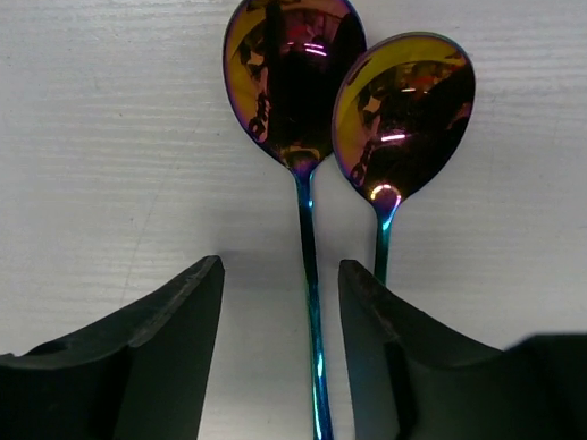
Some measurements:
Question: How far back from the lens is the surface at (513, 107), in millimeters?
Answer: About 136 millimeters.

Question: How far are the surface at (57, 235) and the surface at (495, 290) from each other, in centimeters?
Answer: About 15.4 centimeters.

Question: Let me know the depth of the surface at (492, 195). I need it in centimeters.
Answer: About 14.5 centimeters.

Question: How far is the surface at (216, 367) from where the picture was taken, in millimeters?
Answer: About 168 millimeters.

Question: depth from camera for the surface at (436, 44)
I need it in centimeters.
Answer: About 10.8 centimeters.

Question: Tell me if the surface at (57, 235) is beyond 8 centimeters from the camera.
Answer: Yep.

